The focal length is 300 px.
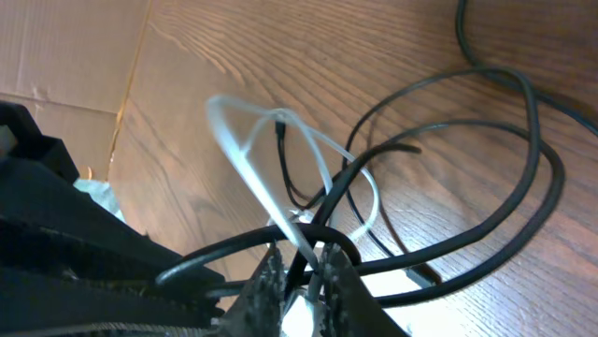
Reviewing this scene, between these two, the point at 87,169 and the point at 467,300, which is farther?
the point at 87,169

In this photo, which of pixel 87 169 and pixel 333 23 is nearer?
pixel 333 23

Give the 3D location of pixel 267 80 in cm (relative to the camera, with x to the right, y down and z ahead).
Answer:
(-3.8, -11.5, 40.1)

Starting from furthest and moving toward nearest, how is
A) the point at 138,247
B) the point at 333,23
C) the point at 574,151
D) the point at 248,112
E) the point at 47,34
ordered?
1. the point at 47,34
2. the point at 248,112
3. the point at 333,23
4. the point at 574,151
5. the point at 138,247

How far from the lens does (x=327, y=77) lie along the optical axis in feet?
1.08

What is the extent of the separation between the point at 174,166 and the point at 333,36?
1.295 ft

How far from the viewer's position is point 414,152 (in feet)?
0.84

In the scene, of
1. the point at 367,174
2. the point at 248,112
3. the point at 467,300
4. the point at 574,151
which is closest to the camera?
the point at 574,151

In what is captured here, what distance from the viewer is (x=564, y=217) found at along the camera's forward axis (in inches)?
7.31

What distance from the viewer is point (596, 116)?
180 millimetres

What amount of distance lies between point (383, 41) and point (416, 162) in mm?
119

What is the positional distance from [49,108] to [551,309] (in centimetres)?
96.8

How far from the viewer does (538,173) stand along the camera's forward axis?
0.644 ft

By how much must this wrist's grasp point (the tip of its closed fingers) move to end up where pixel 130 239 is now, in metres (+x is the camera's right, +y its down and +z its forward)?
(-0.057, -0.010, 0.010)

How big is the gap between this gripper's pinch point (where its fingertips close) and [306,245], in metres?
0.01

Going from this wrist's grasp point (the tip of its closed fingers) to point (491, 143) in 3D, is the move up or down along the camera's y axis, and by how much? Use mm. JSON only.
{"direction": "up", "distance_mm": 52}

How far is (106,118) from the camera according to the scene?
82.0 centimetres

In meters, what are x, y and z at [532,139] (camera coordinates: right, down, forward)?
(0.157, -0.019, 0.200)

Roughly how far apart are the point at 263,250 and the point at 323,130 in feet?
0.55

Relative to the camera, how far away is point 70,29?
688mm

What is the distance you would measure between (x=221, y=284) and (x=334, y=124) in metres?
0.23

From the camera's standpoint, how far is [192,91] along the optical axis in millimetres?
551

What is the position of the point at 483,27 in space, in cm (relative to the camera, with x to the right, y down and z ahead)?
(14.1, -10.5, 22.6)

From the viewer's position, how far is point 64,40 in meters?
0.69

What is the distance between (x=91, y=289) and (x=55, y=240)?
18mm

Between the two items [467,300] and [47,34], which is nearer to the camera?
[467,300]

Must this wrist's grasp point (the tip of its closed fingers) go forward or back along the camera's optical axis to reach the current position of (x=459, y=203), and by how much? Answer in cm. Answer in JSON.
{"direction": "forward", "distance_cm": 13.3}
